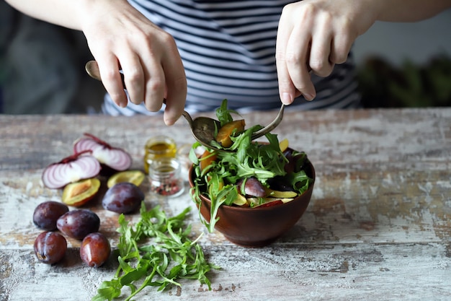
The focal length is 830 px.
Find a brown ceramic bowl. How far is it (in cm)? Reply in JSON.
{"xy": [258, 217], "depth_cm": 87.2}
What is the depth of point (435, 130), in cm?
113.3
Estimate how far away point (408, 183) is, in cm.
102.2
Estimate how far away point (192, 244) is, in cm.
92.0
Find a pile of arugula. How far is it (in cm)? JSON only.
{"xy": [240, 167], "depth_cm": 88.7}
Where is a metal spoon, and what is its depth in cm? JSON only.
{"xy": [199, 123], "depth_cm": 93.7}
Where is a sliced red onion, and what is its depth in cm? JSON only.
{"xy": [70, 170], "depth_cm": 102.1}
